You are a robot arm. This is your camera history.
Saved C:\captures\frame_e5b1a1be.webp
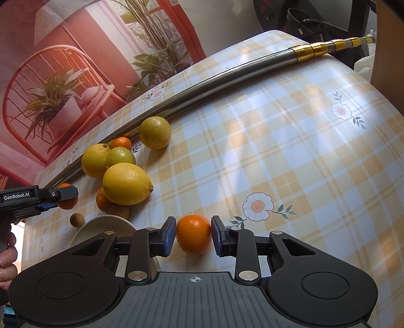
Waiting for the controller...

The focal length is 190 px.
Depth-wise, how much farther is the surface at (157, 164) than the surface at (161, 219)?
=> about 43 millimeters
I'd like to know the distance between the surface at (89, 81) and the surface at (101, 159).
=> about 510 millimeters
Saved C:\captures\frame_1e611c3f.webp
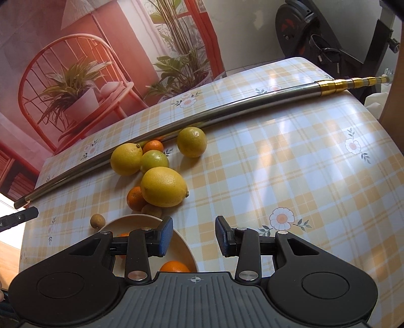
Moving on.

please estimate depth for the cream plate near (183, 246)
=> about 208 millimeters
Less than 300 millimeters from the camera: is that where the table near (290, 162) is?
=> yes
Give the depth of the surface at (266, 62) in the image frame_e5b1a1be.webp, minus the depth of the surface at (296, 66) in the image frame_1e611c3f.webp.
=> -110 millimeters
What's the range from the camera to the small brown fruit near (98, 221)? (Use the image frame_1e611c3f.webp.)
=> about 278 millimeters
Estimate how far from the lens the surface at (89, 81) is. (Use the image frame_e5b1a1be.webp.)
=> about 569 millimeters
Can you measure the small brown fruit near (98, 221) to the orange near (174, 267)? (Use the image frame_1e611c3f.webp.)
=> about 165 millimeters
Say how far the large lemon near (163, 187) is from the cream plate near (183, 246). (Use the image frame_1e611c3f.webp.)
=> about 75 millimeters
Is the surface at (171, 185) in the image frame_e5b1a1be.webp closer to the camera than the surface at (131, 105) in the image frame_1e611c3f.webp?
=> yes
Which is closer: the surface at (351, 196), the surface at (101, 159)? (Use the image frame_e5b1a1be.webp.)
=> the surface at (351, 196)
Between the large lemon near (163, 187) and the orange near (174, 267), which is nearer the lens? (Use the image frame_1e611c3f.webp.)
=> the orange
